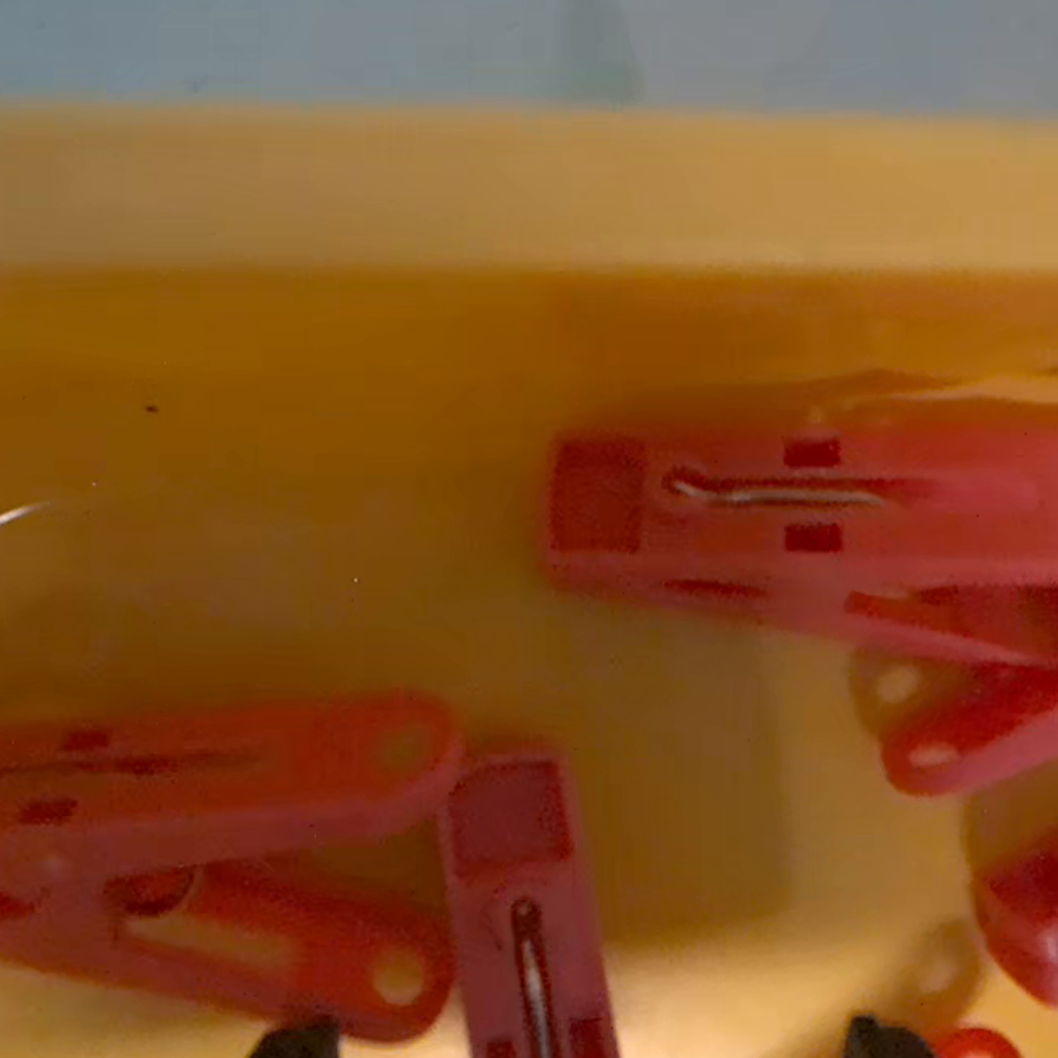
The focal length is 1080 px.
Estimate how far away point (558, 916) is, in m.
0.10
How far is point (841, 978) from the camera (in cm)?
11.3
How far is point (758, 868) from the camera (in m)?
0.11
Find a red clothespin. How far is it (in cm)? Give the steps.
Pixel: (510, 824)
Endpoints: (473, 1053), (613, 1033)
Apparent span = sqrt((613 - 473)^2 + (1053 - 1033)^2) = 141 px
Actual span ≈ 1.3 cm
Depth = focal length * actual span / apparent span = 1080 * 1.3 / 141 = 10.0 cm
